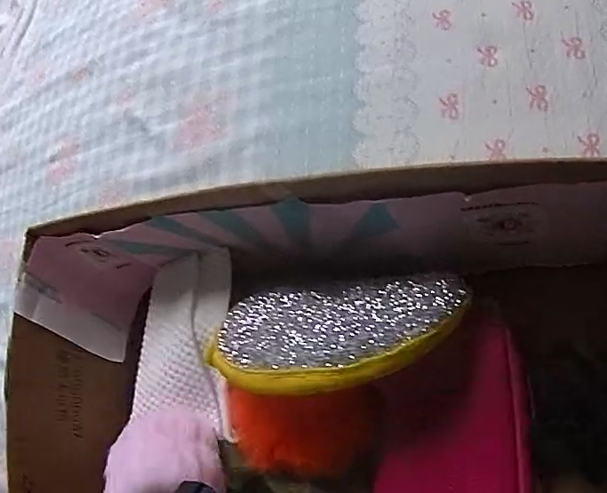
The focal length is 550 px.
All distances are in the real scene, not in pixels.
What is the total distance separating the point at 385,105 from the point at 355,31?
6.4cm

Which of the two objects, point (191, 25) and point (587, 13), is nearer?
point (587, 13)

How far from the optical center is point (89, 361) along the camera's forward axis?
309mm

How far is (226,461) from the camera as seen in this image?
0.243 metres

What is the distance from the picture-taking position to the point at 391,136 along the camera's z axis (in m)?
0.297

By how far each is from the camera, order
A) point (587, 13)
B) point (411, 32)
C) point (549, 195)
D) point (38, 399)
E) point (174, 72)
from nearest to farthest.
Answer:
point (549, 195) → point (587, 13) → point (38, 399) → point (411, 32) → point (174, 72)

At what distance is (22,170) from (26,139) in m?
0.035

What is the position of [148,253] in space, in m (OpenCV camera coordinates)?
(-0.082, 0.002, 0.280)

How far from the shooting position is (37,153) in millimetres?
480

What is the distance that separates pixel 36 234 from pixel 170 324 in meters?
0.100

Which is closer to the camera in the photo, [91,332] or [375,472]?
[375,472]

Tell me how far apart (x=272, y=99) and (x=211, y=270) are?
134mm

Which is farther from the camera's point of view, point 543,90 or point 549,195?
point 543,90

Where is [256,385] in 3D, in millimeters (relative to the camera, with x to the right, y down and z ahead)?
(-17, 47, 186)

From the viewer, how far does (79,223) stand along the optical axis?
269 millimetres

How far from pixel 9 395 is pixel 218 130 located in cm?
20.9

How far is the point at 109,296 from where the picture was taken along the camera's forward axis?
0.325 meters

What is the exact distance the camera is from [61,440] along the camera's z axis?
0.928 ft

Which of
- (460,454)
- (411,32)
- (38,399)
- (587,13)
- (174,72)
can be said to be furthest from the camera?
(174,72)

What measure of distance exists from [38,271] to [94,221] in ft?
0.191

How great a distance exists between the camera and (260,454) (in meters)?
0.222

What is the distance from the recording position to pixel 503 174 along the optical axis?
0.529 feet

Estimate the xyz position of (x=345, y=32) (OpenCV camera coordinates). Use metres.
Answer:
(0.020, -0.138, 0.332)
